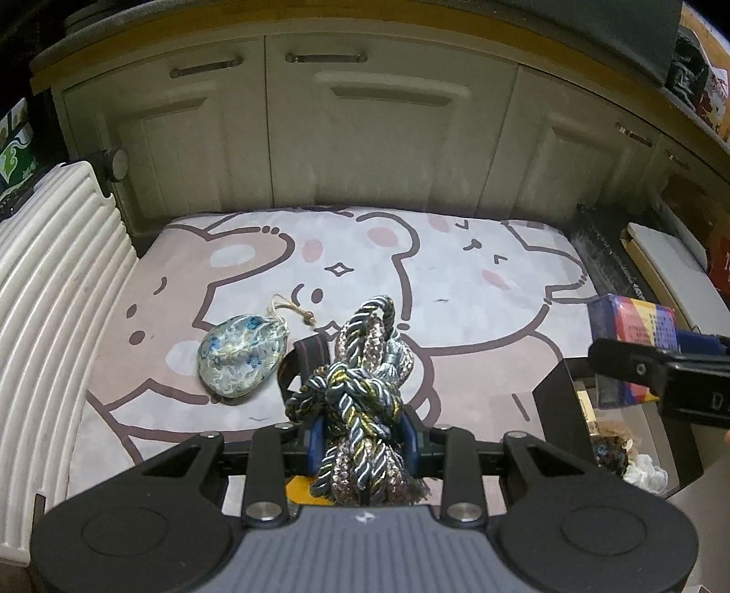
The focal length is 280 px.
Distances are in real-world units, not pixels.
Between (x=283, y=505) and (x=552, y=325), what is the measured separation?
420 millimetres

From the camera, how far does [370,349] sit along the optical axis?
0.423 ft

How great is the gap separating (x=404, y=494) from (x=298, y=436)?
4.8 cm

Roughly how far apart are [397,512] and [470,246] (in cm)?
43.1

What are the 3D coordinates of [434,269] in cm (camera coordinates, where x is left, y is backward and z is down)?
(-10.1, -38.3, -4.9)

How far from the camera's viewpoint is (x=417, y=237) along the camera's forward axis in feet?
1.376

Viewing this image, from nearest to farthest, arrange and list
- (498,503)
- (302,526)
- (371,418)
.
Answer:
(302,526)
(371,418)
(498,503)

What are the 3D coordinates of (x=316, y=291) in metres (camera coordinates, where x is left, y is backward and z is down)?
(0.053, -0.338, -0.017)

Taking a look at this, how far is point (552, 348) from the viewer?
325mm

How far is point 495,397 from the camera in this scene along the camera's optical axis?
27.8cm

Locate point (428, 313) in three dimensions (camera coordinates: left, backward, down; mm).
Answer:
(-81, -337, 10)

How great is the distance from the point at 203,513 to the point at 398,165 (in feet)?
1.656

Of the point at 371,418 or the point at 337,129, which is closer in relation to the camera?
the point at 371,418

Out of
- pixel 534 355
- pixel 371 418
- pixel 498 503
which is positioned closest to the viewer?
pixel 371 418

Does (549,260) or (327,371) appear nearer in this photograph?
(327,371)

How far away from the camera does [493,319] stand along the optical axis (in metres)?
0.344

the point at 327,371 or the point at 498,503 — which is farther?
the point at 498,503

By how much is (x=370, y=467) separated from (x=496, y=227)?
48.4 cm

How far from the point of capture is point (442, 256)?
0.400 m

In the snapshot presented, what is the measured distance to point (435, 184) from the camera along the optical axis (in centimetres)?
47.3

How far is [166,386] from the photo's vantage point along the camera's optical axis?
0.256m

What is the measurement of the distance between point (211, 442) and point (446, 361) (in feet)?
0.869

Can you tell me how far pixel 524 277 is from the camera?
39.9cm
